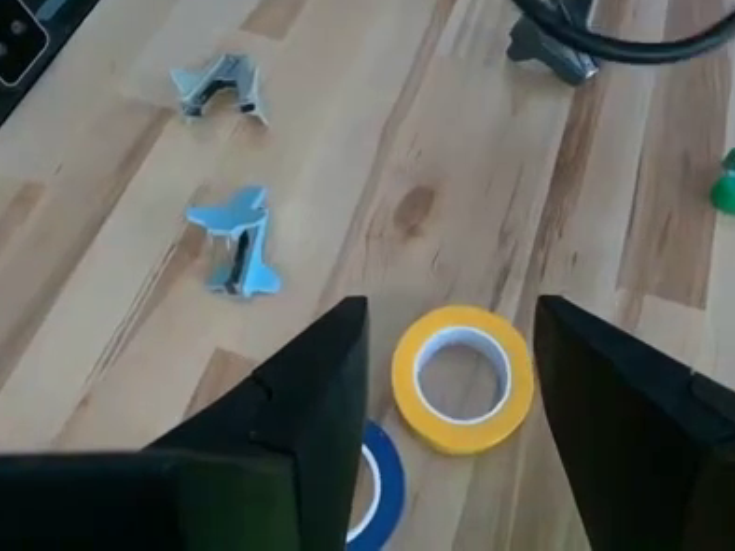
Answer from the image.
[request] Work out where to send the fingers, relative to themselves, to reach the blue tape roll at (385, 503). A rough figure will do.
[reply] Approximately 1 inch to the left, 5 inches down and 4 inches forward.
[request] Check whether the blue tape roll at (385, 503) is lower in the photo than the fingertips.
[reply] Yes.
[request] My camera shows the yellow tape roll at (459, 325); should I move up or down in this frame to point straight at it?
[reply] Down, in its own frame.
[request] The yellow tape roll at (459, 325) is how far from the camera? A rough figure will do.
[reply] That's 11 inches.
